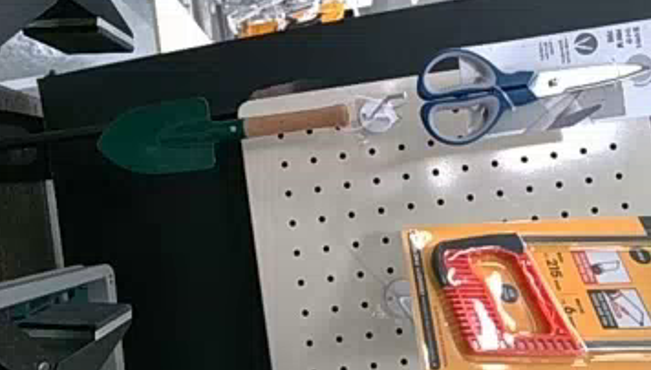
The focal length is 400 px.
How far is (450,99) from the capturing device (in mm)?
309

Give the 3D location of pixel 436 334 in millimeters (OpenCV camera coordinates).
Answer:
(82, 111, 298)

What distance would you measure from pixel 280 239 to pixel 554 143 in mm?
290

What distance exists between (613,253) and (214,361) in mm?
394

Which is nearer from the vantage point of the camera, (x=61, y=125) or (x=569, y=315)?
(x=569, y=315)

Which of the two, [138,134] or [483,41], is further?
[483,41]

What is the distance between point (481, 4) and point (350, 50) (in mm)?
155

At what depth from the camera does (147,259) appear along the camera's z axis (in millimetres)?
443

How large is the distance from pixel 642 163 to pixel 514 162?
12.3 centimetres

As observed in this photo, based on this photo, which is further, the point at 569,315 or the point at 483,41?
the point at 483,41

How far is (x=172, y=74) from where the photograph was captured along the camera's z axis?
17.89 inches

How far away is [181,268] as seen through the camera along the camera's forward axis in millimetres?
440

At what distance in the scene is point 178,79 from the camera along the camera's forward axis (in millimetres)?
454

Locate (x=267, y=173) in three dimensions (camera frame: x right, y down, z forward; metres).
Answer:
(-0.060, -0.012, 0.407)

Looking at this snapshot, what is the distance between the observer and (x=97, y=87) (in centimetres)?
45.8

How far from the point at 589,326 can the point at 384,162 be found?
21.3 cm

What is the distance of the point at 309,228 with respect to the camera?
40.4 cm

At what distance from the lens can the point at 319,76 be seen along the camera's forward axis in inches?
17.56

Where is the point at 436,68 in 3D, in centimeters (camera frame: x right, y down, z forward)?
(11.6, -12.3, 41.7)

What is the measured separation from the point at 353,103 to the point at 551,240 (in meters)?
0.202

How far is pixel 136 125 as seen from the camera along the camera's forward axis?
0.340m
